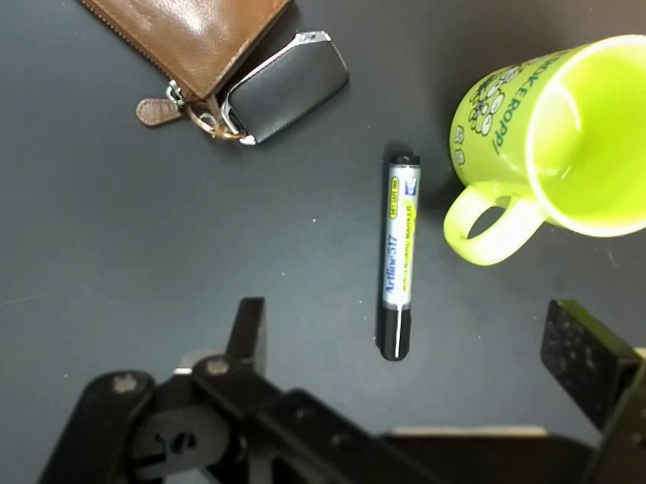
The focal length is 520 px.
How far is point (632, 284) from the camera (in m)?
0.352
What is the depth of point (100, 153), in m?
0.295
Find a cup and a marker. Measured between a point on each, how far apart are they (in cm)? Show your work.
Cup: at (583, 128), depth ≈ 31.0 cm
Marker: at (404, 174), depth ≈ 29.7 cm
Offset in the image plane ≈ 11.3 cm
Depth offset = 31.0 - 29.7 = 1.3 cm
Straight-line distance = sqrt(offset in the image plane^2 + depth offset^2) = sqrt(11.3^2 + 1.3^2) = 11.4 cm
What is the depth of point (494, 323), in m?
0.348
